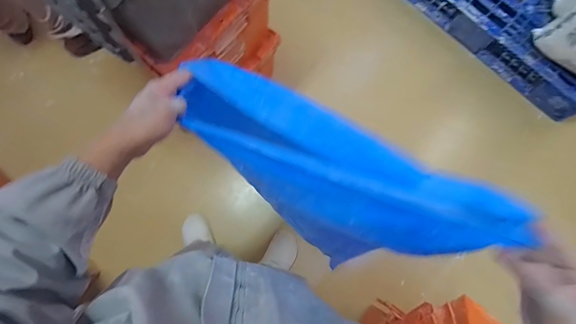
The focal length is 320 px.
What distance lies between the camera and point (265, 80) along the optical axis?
0.415 m

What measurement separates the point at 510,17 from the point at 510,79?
0.272 metres

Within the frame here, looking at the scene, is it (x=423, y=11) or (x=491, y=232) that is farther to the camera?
(x=423, y=11)

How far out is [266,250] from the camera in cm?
135.3

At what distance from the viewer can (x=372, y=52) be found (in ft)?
5.934

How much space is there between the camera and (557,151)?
1.917 m

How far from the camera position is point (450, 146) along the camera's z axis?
205.5 cm

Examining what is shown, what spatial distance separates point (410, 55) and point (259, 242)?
1.308m

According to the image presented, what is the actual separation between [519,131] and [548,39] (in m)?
0.722

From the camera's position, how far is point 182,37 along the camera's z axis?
788 millimetres

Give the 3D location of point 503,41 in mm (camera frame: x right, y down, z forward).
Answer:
(940, -525, 1388)

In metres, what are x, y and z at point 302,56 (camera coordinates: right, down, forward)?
(0.086, -0.628, 1.894)

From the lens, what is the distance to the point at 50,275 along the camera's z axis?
1.068 feet

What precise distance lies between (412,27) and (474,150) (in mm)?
892

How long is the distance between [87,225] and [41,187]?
58 millimetres

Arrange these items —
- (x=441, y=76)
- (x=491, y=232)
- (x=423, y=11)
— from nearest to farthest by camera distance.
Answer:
(x=491, y=232) → (x=423, y=11) → (x=441, y=76)

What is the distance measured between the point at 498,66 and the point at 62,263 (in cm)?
176.5

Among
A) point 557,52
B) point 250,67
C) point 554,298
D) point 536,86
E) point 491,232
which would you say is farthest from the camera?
point 536,86

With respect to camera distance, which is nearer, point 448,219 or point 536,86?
point 448,219

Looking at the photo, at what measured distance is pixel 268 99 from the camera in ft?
1.365

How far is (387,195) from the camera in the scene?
387mm

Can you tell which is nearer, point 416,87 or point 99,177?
point 99,177

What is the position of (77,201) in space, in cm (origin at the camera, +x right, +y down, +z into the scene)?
(-22.1, 4.1, 33.3)
